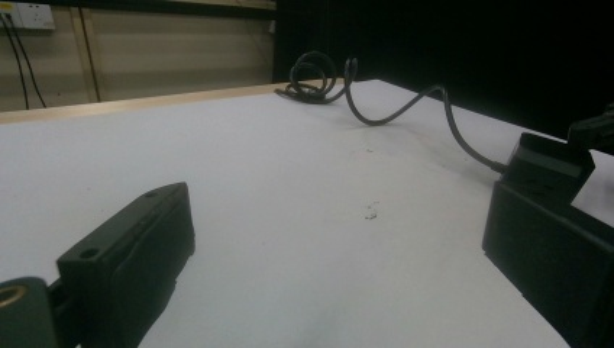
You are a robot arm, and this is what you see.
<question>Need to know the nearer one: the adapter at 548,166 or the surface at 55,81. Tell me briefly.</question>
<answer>The adapter at 548,166.</answer>
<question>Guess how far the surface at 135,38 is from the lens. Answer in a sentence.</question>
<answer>The depth is 1284 mm.</answer>
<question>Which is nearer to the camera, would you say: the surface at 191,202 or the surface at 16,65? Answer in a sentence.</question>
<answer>The surface at 191,202 is nearer the lens.</answer>
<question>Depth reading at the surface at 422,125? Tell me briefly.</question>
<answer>Estimated at 477 mm.</answer>
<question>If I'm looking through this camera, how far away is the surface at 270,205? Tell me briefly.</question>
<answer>Close to 259 mm.</answer>
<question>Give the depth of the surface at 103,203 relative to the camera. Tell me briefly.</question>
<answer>Close to 232 mm.</answer>
